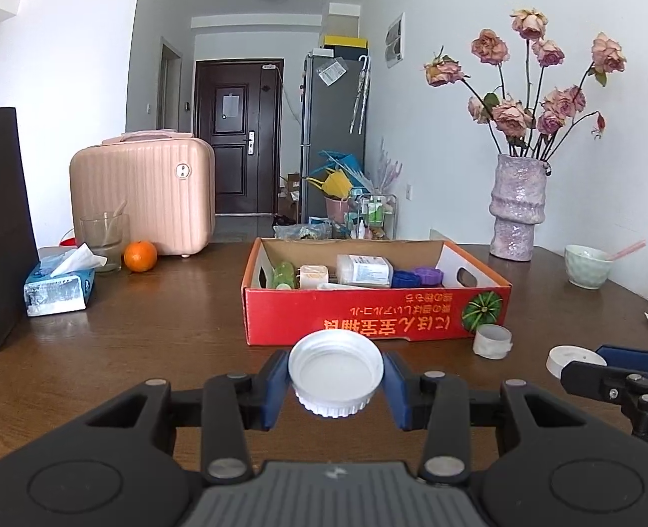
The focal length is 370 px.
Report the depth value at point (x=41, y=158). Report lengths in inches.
Roughly 91.6 in.
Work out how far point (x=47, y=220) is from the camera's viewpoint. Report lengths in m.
Roughly 2.484 m.
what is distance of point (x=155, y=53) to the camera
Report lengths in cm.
Roughly 279.4 cm.
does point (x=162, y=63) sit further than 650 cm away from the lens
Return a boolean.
False
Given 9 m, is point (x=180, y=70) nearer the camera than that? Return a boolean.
True
